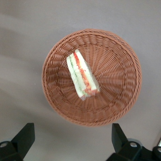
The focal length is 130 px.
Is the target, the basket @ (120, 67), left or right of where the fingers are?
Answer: right
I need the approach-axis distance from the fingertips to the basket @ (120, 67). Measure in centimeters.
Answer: approximately 26.5 centimeters
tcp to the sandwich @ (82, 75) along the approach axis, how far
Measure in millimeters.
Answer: approximately 187 millimeters
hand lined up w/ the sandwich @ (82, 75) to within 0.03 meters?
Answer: no
